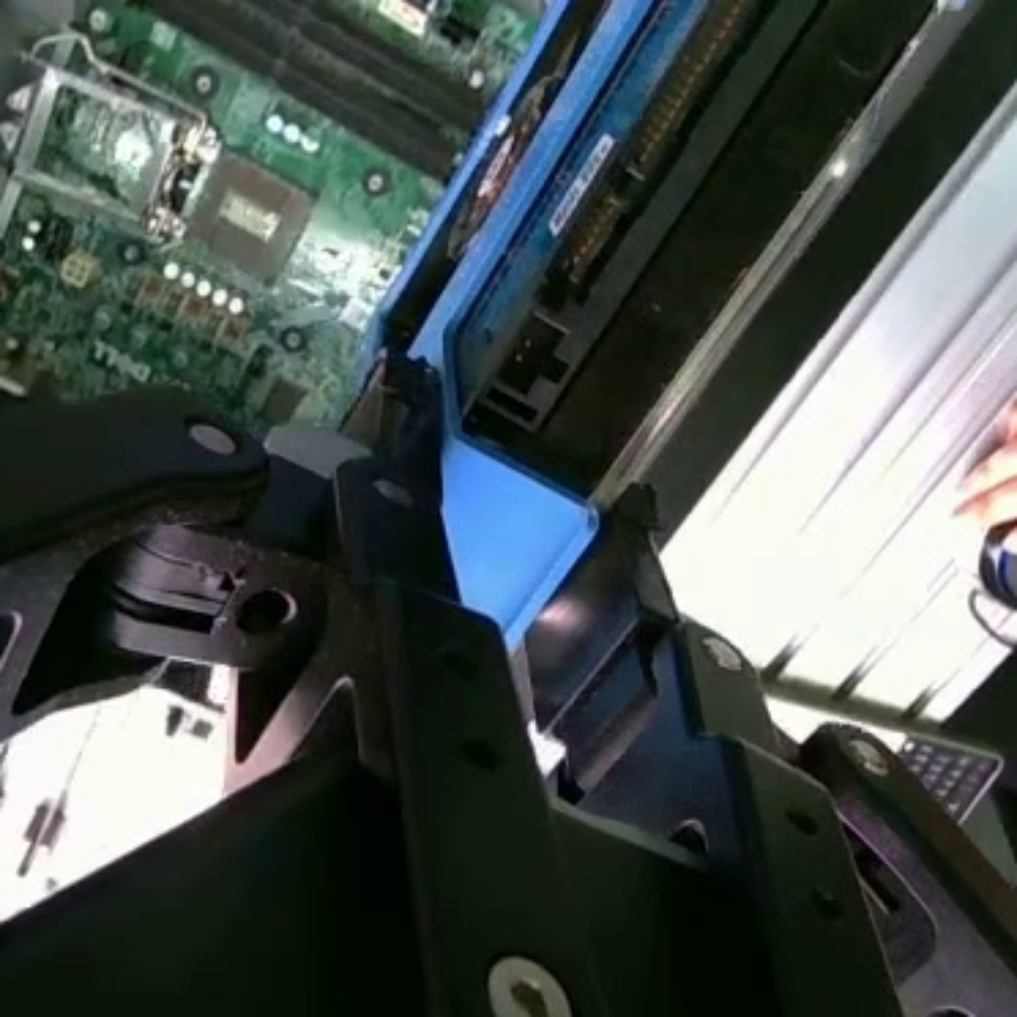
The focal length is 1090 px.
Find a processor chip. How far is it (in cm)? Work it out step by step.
Pixel: (247, 222)
Opposite edges: (201, 194), (296, 242)
Span in the image = sqrt((296 - 201)^2 + (242 - 194)^2) = 106 px
Actual span: about 4.2 cm
Depth = focal length * actual span / span in the image = 1090 * 4.2 / 106 = 43.2 cm
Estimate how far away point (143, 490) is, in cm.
9.5
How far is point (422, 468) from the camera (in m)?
0.126
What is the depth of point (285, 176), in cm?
42.6
